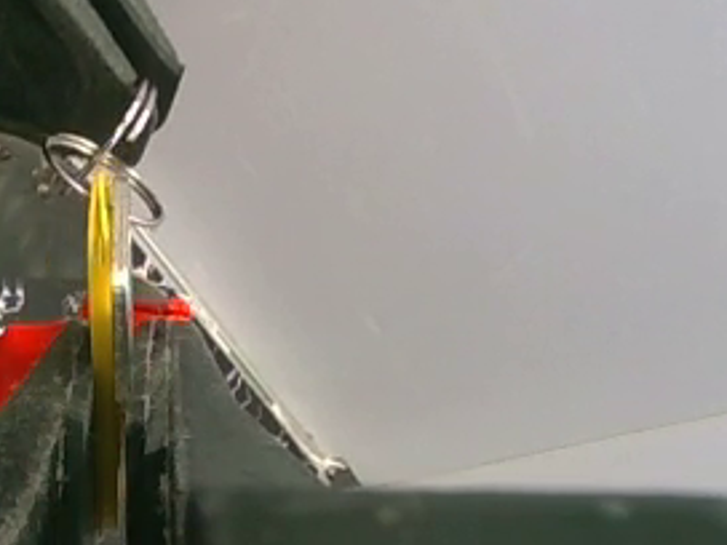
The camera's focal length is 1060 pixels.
[request] From the camera's point of view, which is nearer: point (105, 110) or point (605, 156)?
[reply] point (105, 110)
[request] Report the depth value at point (255, 476). [inches] A rough figure will do.
[reply] 3
[request] For the log: distance between point (322, 199) and point (105, 110), in inches? A rough figure will do.
[reply] 26
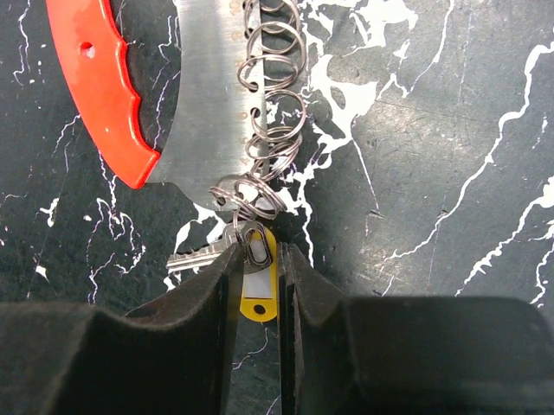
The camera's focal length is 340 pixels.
[request] Report the depth value at point (344, 197). [inches] A rough figure will do.
[reply] 6
[request] For the log: distance between point (119, 67) and point (150, 231), in inches? A rough figure will do.
[reply] 3
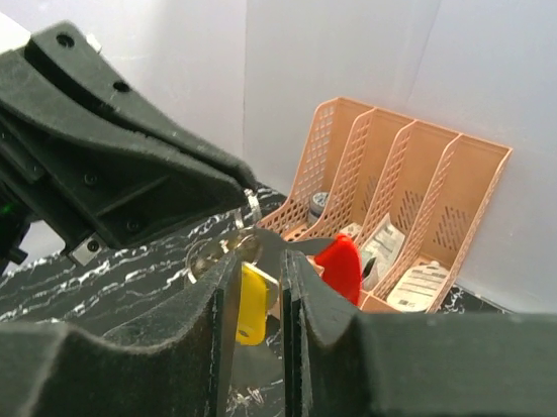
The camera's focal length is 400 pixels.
[request] Report the depth value at point (519, 187). [inches] A rough figure will do.
[reply] 26
[request] For the log: distance between point (443, 121) and point (121, 231), in inches? A rough figure will do.
[reply] 25
